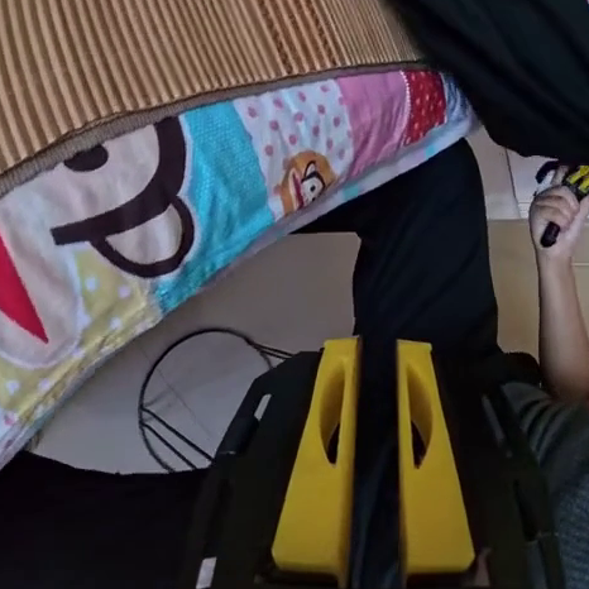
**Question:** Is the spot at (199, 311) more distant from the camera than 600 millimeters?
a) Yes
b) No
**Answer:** a

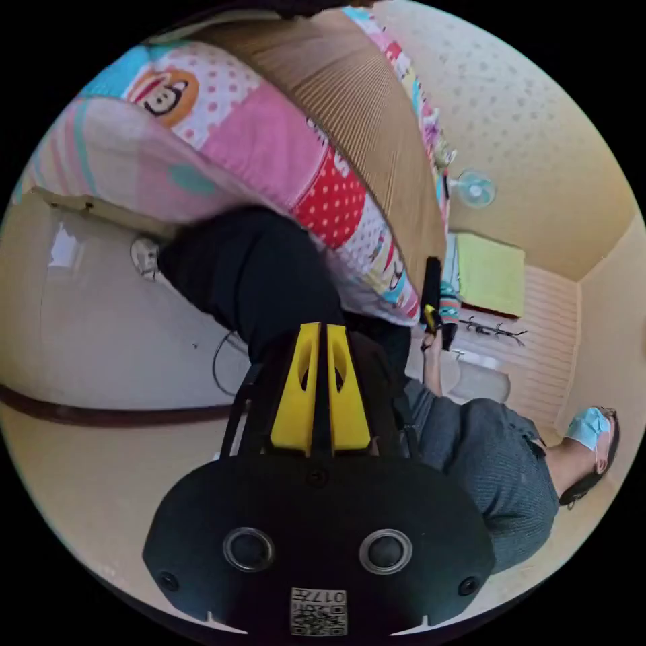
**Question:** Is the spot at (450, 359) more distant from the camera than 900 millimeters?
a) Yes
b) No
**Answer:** a

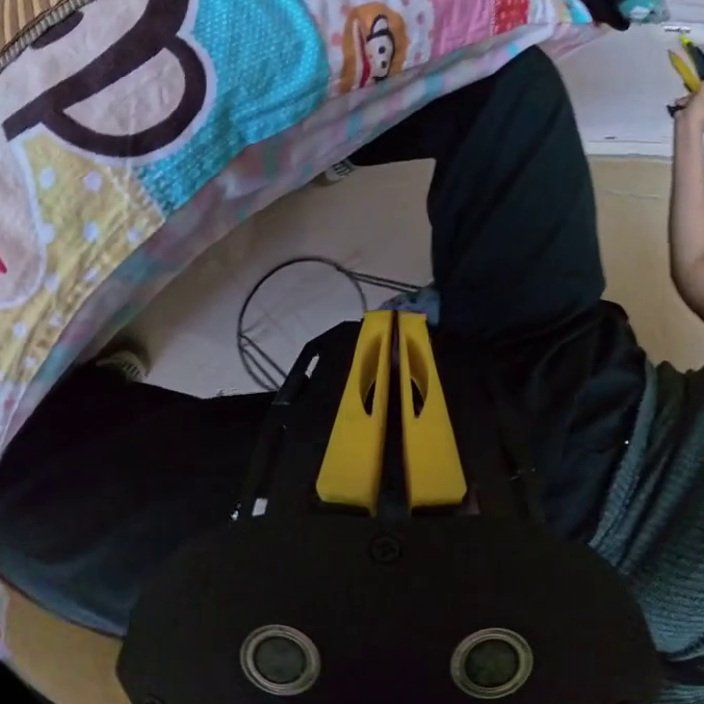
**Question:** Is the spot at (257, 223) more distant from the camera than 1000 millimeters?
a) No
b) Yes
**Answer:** a

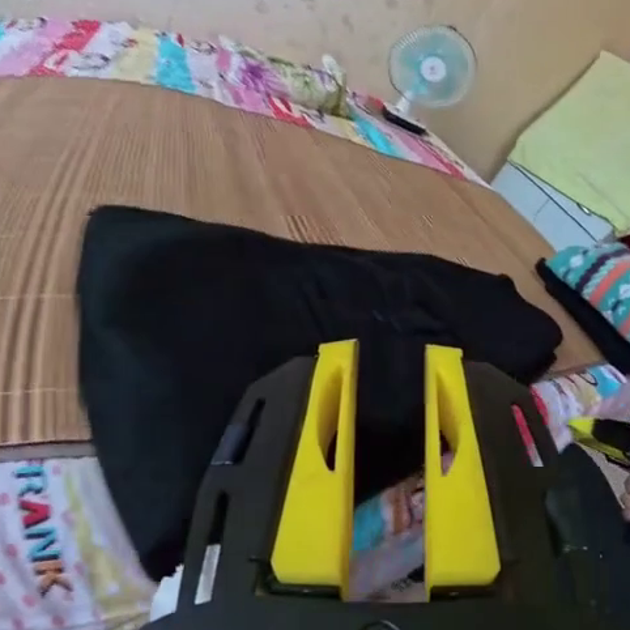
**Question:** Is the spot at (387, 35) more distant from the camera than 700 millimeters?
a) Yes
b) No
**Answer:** a

